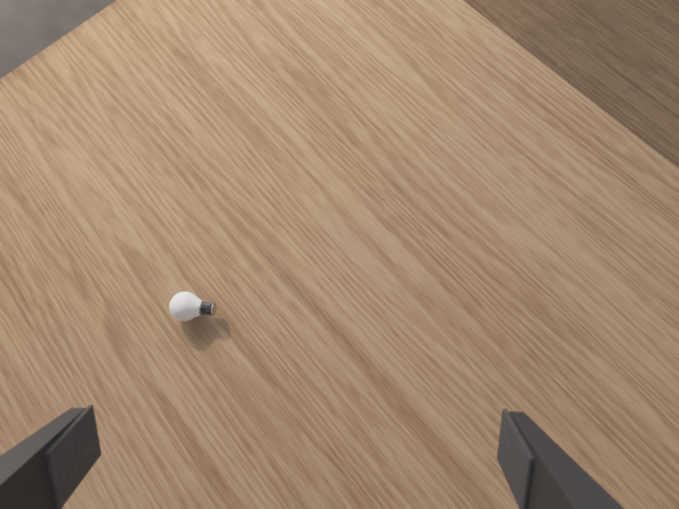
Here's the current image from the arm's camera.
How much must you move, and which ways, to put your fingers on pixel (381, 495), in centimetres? Right: 3.9 cm, down: 22.2 cm, forward: 21.3 cm.
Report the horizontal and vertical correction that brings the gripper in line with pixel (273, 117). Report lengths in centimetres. Left: 6.6 cm, up: 6.8 cm.
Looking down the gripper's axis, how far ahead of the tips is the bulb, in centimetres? About 28.3 cm.
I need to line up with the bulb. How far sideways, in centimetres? Left: 12.5 cm.
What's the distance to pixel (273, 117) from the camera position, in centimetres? About 46.9 cm.
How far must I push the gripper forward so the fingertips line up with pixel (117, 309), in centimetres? About 30.7 cm.
